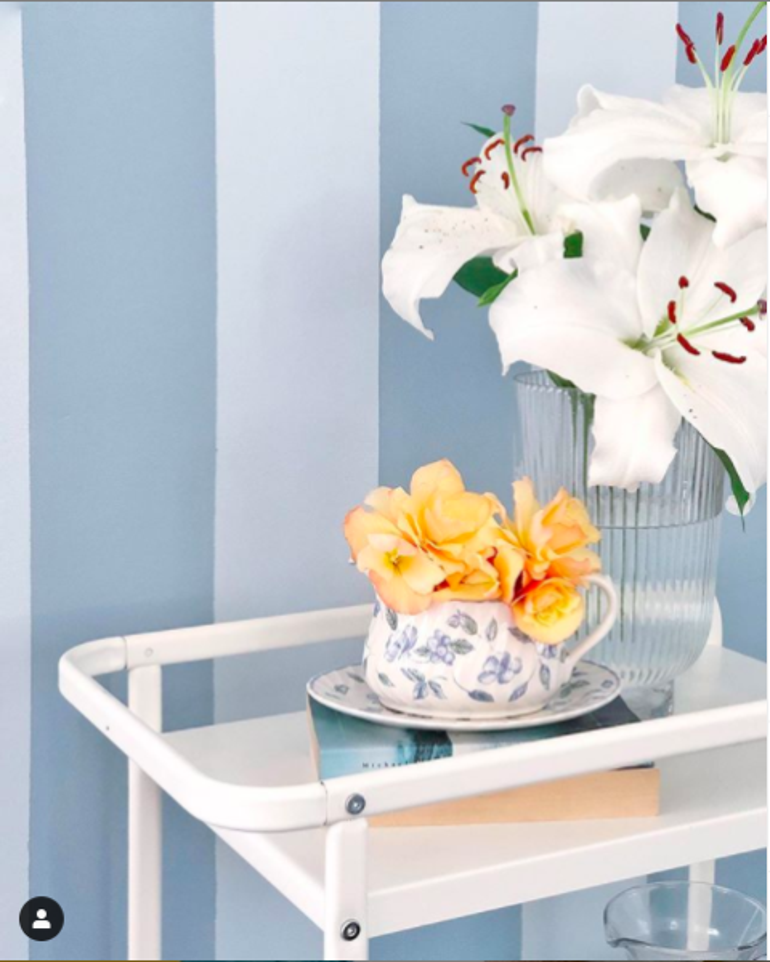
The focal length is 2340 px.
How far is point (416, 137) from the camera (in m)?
1.37
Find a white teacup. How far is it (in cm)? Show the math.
Location: (470, 661)
Edge pixels: (364, 667), (605, 635)
Span in pixels = sqrt((605 - 364)^2 + (667 - 635)^2) = 243 px
Actual span ≈ 12.0 cm
Depth = focal length * actual span / span in pixels = 2340 * 12.0 / 243 = 115.6 cm
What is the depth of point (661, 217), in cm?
118.9
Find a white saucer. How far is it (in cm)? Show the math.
Location: (562, 707)
Edge pixels: (318, 701), (620, 691)
Span in pixels = sqrt((620 - 318)^2 + (701 - 691)^2) = 302 px
Actual span ≈ 15.5 cm
Depth = focal length * actual span / span in pixels = 2340 * 15.5 / 302 = 120.1 cm
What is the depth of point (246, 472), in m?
1.35
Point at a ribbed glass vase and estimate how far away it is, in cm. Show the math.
Location: (634, 537)
Edge pixels: (541, 371), (688, 666)
Span in pixels = sqrt((688 - 541)^2 + (666 - 371)^2) = 330 px
Actual span ≈ 17.7 cm
Depth = focal length * actual span / span in pixels = 2340 * 17.7 / 330 = 125.5 cm
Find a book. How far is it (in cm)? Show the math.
Location: (494, 808)
Edge pixels: (312, 747), (658, 792)
Span in pixels = sqrt((658 - 312)^2 + (792 - 747)^2) = 349 px
Actual span ≈ 17.7 cm
Depth = focal length * actual span / span in pixels = 2340 * 17.7 / 349 = 118.7 cm
